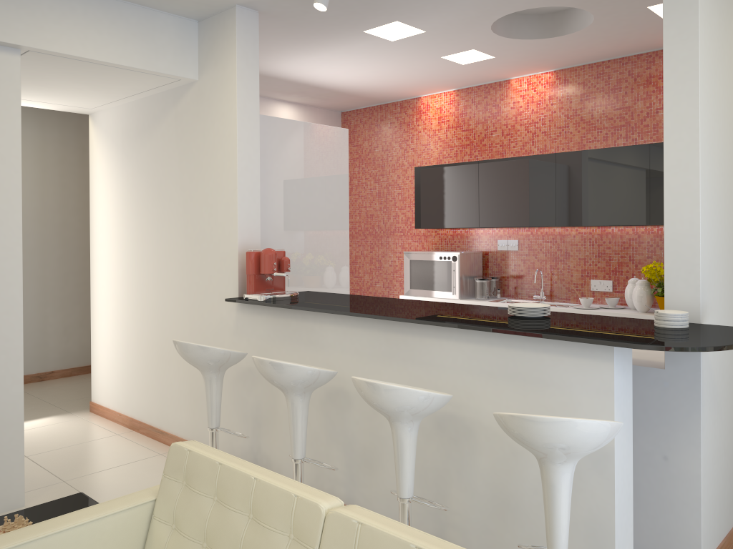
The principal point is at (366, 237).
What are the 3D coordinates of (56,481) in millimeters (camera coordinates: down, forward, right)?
(1627, 4215, -2059)

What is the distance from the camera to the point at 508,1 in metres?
4.26

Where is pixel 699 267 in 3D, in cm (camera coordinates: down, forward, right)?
(14, 290, 152)

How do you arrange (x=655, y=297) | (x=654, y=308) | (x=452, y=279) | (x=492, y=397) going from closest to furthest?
1. (x=492, y=397)
2. (x=655, y=297)
3. (x=654, y=308)
4. (x=452, y=279)

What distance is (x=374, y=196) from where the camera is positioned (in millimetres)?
7652

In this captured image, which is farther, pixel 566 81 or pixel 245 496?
pixel 566 81

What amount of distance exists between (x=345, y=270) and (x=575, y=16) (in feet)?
8.90

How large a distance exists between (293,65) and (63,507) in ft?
13.7

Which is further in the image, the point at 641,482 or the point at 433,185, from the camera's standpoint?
the point at 433,185

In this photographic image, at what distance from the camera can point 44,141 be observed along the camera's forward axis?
7.18m

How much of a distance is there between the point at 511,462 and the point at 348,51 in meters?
3.73

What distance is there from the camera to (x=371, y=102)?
7500mm

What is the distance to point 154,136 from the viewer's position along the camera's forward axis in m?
5.04

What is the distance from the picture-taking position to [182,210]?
477cm

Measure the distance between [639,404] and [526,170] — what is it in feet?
10.2

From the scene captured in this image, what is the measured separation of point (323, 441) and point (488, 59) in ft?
12.1

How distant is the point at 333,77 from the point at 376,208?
6.14ft

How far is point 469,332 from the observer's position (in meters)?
3.01

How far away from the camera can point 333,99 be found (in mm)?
7327

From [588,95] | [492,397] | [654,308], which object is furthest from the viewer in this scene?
[588,95]

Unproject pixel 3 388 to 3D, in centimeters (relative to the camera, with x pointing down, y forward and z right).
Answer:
(90, 374, -214)

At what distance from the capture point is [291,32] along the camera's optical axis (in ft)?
16.0

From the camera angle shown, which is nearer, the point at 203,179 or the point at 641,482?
the point at 641,482
